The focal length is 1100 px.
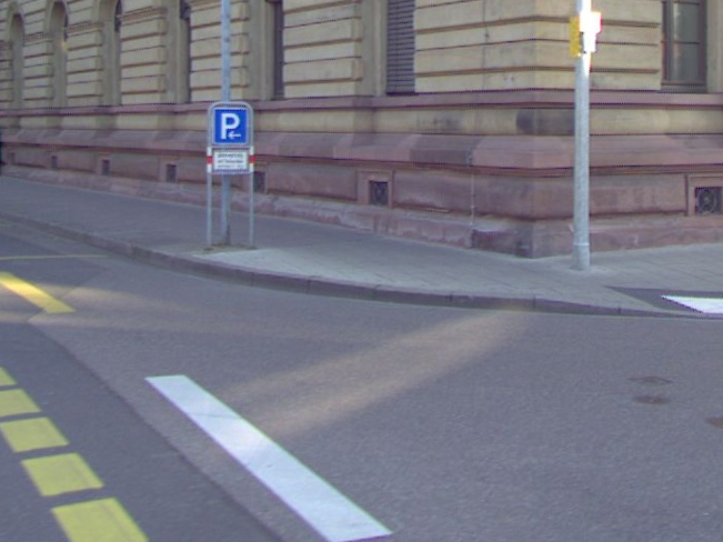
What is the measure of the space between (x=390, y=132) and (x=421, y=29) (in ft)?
5.73

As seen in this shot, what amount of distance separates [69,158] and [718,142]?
15792 mm

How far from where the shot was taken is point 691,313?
9833 mm

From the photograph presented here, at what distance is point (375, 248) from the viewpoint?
12.8 meters

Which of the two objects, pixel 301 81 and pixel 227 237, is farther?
pixel 301 81

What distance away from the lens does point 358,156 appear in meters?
15.2

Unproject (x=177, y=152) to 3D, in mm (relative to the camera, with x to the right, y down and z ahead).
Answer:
(-3442, -2117, 20339)

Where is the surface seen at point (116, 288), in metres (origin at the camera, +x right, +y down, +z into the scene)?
(-2.42, 0.15, 10.89)

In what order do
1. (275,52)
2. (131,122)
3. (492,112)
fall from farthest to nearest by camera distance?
(131,122)
(275,52)
(492,112)

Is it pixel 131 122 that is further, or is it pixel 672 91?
pixel 131 122

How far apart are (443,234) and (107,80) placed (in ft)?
42.1

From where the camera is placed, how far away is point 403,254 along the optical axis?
12.3 m

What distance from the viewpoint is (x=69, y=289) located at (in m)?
10.7

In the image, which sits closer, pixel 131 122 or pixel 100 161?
pixel 131 122

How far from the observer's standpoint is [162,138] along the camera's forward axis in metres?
20.5

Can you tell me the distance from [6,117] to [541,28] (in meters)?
21.0

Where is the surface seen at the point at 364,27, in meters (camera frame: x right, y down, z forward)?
(0.05, -3.31, 15.33)

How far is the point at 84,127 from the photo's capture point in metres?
24.5

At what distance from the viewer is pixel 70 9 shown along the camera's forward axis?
25.1m

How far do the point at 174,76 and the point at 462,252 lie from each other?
10.5m

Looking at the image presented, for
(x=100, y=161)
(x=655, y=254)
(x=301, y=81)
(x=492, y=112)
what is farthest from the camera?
(x=100, y=161)

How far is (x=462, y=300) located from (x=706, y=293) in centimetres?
227

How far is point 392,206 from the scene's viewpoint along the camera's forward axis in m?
14.7
